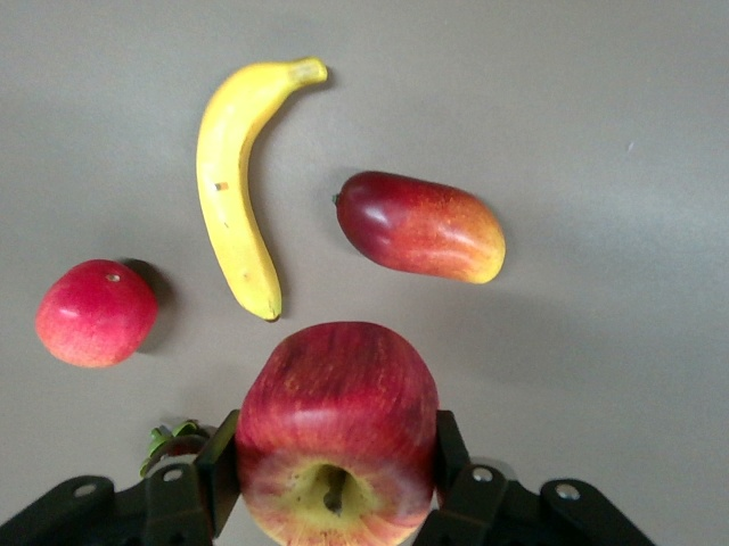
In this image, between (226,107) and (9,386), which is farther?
(9,386)

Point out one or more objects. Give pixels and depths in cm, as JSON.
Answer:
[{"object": "apple", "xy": [335, 399], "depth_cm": 12.9}, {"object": "pink-red round fruit", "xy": [98, 314], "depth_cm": 30.3}, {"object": "yellow banana", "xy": [234, 183], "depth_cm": 30.7}, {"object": "small leafy fruit", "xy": [171, 438], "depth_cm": 36.4}]

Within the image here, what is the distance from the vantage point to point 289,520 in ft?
0.443

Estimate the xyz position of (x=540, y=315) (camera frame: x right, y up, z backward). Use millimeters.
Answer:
(134, -29, -344)

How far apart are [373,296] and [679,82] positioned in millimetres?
264

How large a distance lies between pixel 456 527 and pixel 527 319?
11.05 inches

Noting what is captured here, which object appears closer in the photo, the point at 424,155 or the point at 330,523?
the point at 330,523

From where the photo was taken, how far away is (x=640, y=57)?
30.1 centimetres

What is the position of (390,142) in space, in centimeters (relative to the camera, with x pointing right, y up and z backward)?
(1.6, 10.0, -32.5)

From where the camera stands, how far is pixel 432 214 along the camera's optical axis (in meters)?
0.281

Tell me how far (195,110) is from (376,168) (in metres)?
0.144

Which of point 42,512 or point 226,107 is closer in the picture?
point 42,512

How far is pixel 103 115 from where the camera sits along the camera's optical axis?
0.337 meters

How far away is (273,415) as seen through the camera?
13.0cm

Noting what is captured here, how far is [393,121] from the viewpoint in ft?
1.057

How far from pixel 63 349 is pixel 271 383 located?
249 mm

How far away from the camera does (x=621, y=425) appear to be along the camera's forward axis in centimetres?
35.7

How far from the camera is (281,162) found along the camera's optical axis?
13.19 inches
